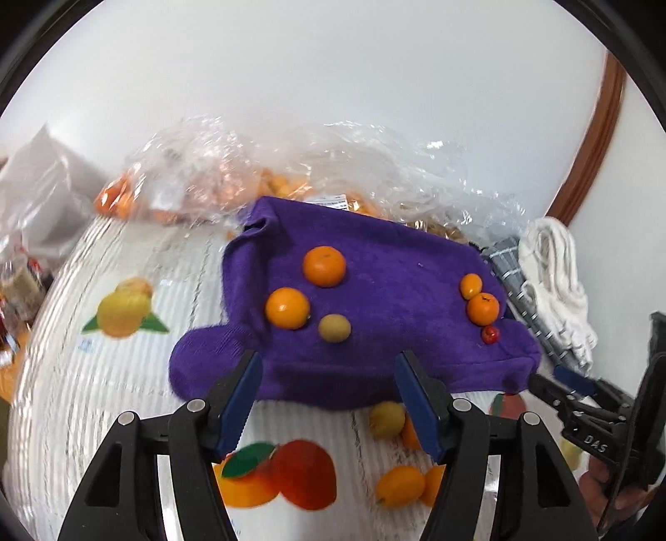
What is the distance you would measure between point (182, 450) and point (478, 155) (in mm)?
556

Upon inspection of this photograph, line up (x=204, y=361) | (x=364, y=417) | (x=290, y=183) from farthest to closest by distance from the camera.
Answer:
(x=290, y=183)
(x=364, y=417)
(x=204, y=361)

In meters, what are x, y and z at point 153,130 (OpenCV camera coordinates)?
(-0.275, -0.249, 0.273)

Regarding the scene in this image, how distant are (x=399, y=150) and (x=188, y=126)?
28.9 cm

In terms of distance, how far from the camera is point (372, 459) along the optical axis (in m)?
0.154

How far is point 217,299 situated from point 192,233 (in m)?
0.099

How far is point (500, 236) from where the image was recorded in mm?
393

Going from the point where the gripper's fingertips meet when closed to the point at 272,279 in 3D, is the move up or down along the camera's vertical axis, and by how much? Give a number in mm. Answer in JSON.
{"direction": "up", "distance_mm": 43}

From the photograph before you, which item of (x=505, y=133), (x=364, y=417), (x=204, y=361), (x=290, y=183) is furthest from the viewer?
(x=505, y=133)

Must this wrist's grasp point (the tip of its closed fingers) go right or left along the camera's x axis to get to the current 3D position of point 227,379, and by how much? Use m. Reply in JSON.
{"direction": "left", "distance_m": 0.038}

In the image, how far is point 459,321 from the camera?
0.278 metres

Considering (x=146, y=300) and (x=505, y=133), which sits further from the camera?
(x=505, y=133)

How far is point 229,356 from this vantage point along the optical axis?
14.0 cm

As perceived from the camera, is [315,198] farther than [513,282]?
No

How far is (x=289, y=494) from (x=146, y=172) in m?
0.330

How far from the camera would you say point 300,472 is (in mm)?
136

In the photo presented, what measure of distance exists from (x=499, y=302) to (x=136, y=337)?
0.410 m

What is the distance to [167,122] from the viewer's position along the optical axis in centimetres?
27.0

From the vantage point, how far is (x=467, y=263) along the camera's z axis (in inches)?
13.88

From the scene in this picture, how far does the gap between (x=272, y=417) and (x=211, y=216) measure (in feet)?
0.678

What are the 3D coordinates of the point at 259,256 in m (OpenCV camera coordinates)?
(-0.063, -0.030, 0.227)

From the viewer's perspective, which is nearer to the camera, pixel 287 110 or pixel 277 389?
pixel 277 389

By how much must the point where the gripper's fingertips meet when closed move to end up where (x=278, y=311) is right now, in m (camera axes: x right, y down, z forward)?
(-0.037, -0.018, 0.059)

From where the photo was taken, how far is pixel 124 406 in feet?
0.400

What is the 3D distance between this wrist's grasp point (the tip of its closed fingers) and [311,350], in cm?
7.1

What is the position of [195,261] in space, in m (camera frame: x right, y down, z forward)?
(-0.133, -0.027, 0.229)

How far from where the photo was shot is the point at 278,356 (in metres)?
0.186
